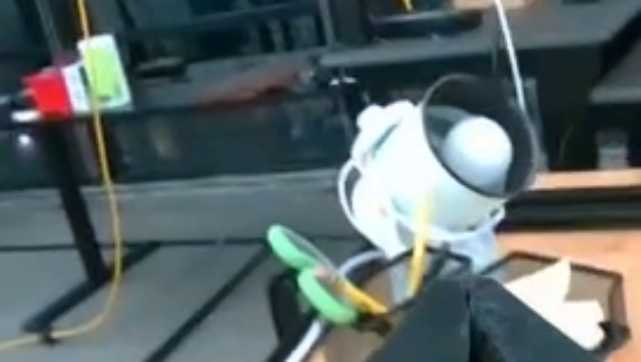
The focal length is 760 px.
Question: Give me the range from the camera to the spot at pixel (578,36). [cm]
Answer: Estimated at 103.1 centimetres.

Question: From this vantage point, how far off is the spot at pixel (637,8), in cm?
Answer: Estimated at 114.0 centimetres.

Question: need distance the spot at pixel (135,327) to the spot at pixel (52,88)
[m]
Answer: Best guess: 0.833 metres.

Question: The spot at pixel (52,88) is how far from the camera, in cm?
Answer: The spot at pixel (52,88) sits about 245.4 centimetres away.

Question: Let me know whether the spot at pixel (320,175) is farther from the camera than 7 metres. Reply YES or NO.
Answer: NO

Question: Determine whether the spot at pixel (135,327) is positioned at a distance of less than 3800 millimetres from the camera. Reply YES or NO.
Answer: YES

